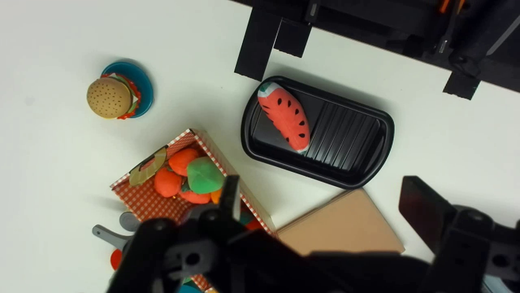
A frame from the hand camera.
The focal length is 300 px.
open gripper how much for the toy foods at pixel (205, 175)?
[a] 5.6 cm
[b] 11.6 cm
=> a
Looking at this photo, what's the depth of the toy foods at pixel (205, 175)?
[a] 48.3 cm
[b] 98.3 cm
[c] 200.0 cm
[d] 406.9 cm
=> a
